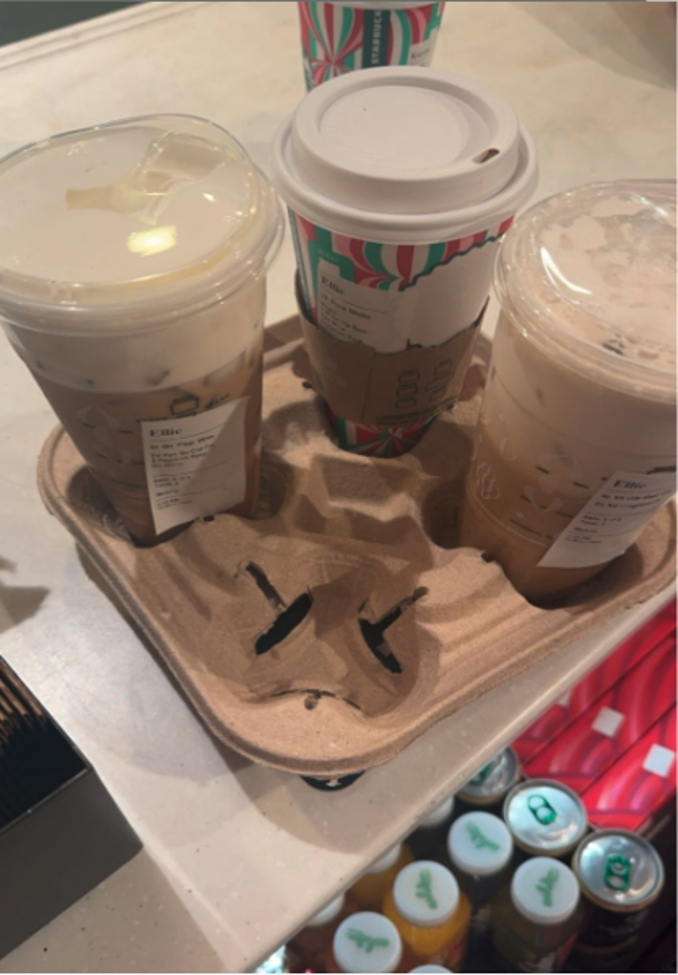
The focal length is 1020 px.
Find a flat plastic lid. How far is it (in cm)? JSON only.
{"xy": [404, 155], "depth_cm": 35.5}
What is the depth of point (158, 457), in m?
0.36
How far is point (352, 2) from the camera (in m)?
0.46
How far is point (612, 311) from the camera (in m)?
0.32
